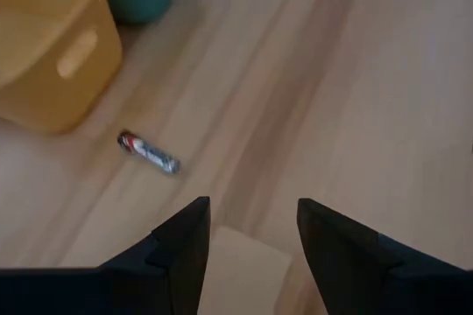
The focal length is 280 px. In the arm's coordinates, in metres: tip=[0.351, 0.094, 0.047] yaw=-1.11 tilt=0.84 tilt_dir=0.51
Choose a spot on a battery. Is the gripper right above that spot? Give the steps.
Battery: pixel (148, 153)
Where the gripper would land: (252, 238)
Gap right in the image ~ -0.060 m
Gap up in the image ~ 0.050 m
Image right, in the arm's axes = (cos(yaw), sin(yaw)) = (cos(-1.11), sin(-1.11)) = (0.445, -0.896)
Image up, in the arm's axes = (-sin(yaw), cos(yaw)) = (0.896, 0.445)
Move = gap right * image right + gap up * image up = -0.060 * (0.445, -0.896) + 0.050 * (0.896, 0.445) = (0.018, 0.076) m
Target = tip + move = (0.351, 0.094) + (0.018, 0.076) = (0.369, 0.170) m
Distance to move = sqrt(0.018**2 + 0.076**2) = 0.078 m
Lined up (within 0.02 m)? 0.078 >= 0.02, so no
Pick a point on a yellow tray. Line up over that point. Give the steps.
Yellow tray: pixel (41, 79)
Where the gripper would land: (252, 238)
Gap right in the image ~ -0.107 m
Gap up in the image ~ 0.072 m
Image right, in the arm's axes = (cos(yaw), sin(yaw)) = (cos(-1.11), sin(-1.11)) = (0.445, -0.896)
Image up, in the arm's axes = (-sin(yaw), cos(yaw)) = (0.896, 0.445)
Move = gap right * image right + gap up * image up = -0.107 * (0.445, -0.896) + 0.072 * (0.896, 0.445) = (0.017, 0.128) m
Target = tip + move = (0.351, 0.094) + (0.017, 0.128) = (0.368, 0.222) m
Distance to move = sqrt(0.017**2 + 0.128**2) = 0.129 m
Lined up before the move (within 0.02 m)? 0.129 >= 0.02, so no
